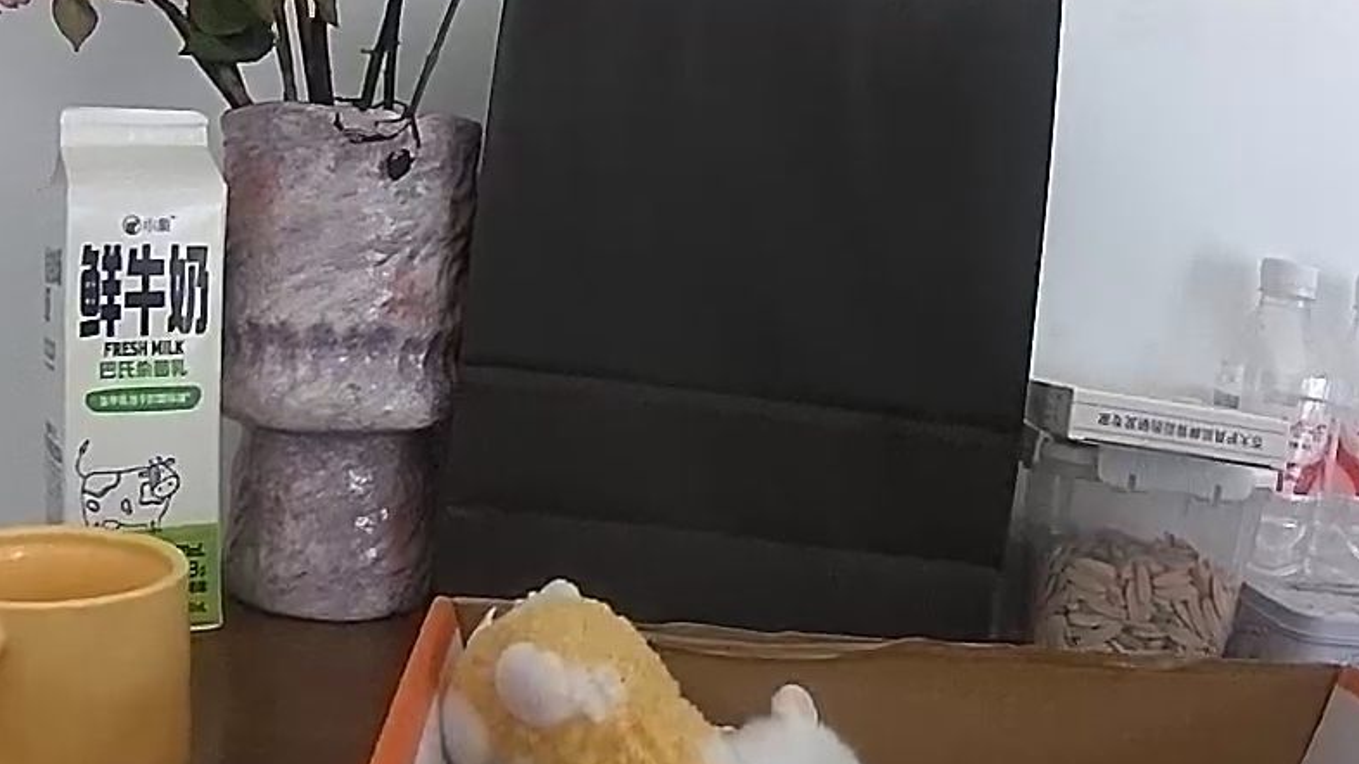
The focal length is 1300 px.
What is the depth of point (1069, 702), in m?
0.42
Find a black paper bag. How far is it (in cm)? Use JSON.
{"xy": [763, 194], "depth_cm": 55.3}
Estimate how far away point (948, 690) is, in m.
0.42
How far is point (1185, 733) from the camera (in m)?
0.42
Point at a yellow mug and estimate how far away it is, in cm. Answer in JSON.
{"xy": [44, 700], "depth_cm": 35.2}
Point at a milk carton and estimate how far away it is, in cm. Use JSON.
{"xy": [139, 178], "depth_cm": 52.0}
